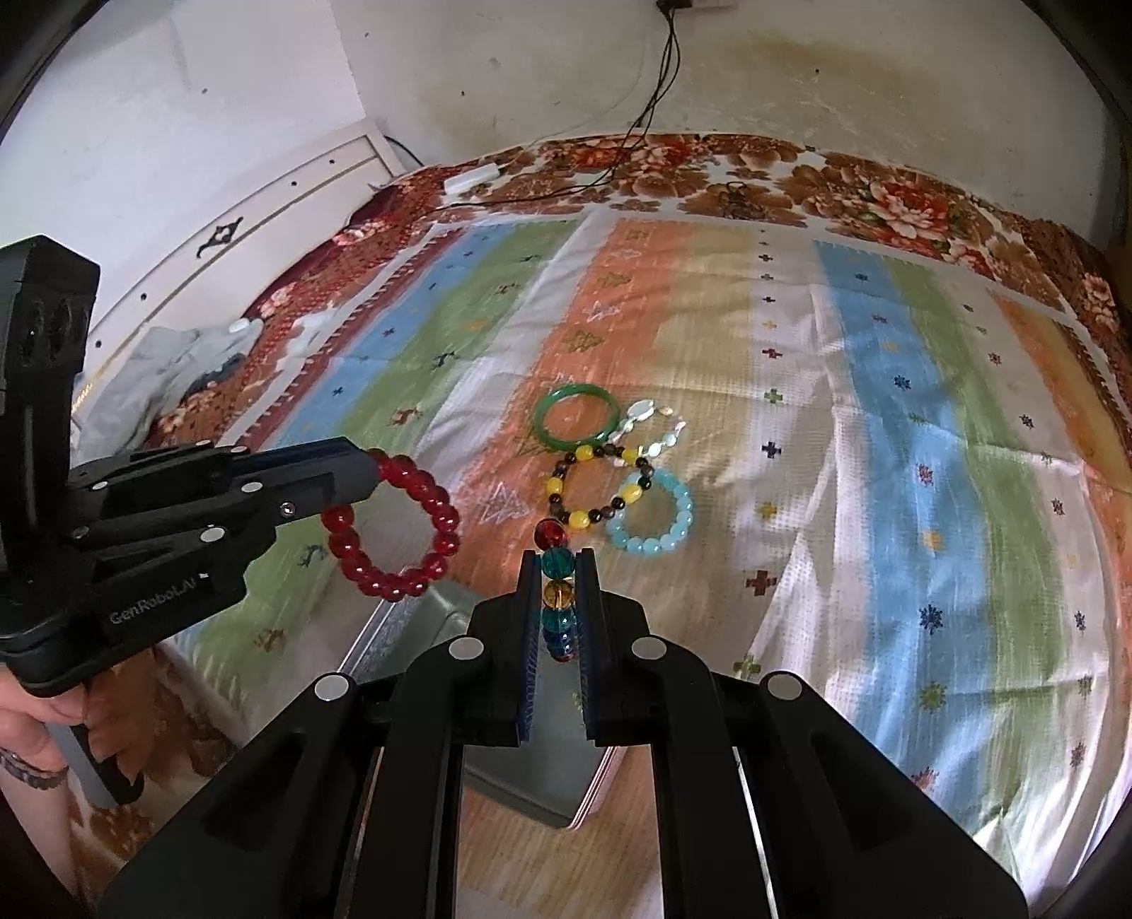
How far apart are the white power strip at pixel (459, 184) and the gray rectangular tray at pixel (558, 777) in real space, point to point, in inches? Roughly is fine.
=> 44 inches
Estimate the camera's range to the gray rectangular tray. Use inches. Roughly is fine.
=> 8 inches
